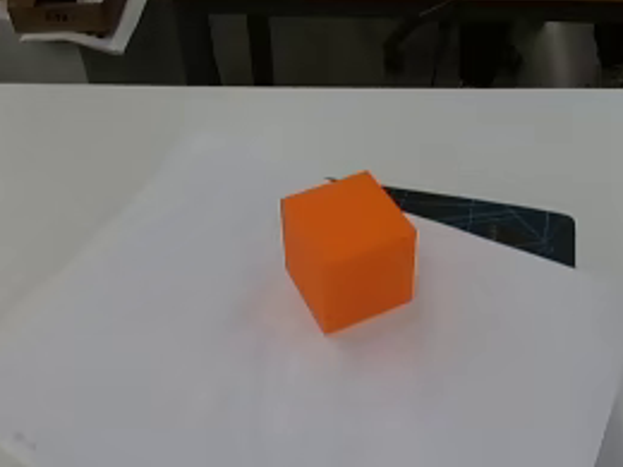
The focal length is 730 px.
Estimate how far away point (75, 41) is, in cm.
153.3
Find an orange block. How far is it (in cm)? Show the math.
Location: (348, 238)
Edges: (324, 184), (377, 313)
Size in pixels = √((377 - 324)² + (313 - 184)²) = 139 px
Real size ≈ 6.9 cm
Distance = focal length · real size / size in pixels = 730 · 6.9 / 139 = 36.2 cm
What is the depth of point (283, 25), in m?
2.63
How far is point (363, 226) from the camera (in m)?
0.35
